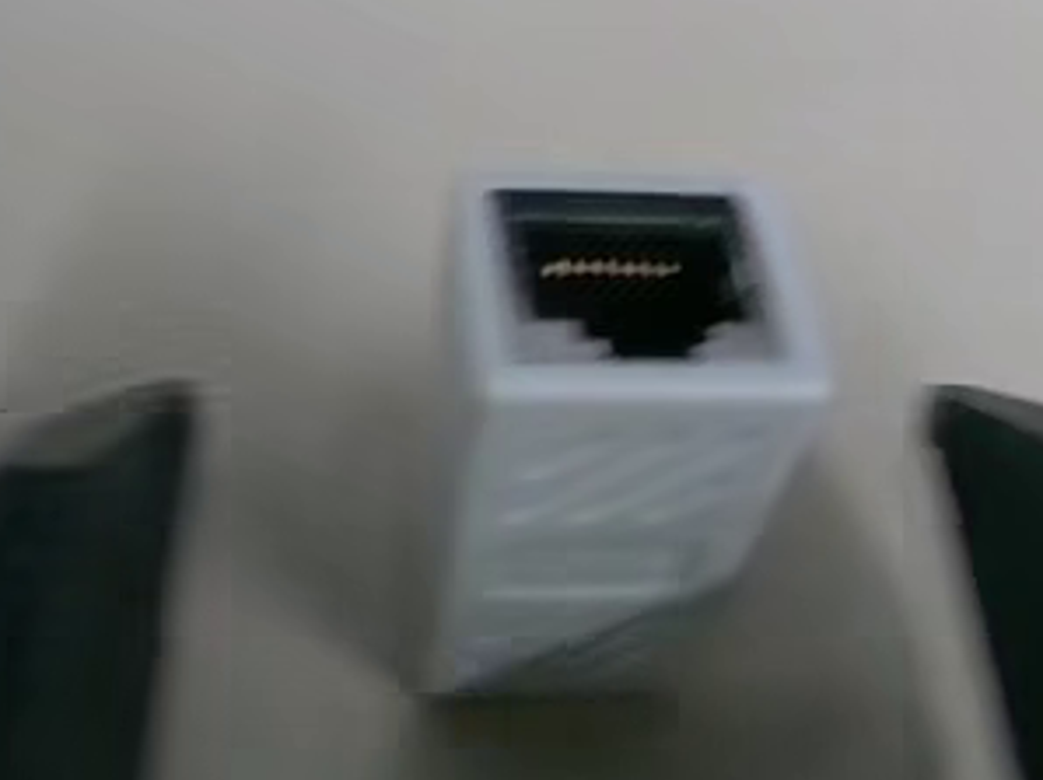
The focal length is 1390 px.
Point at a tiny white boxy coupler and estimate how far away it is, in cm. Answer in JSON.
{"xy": [621, 431], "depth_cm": 8.4}
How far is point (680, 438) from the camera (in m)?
0.084
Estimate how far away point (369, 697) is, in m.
0.099
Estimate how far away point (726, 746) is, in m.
0.099
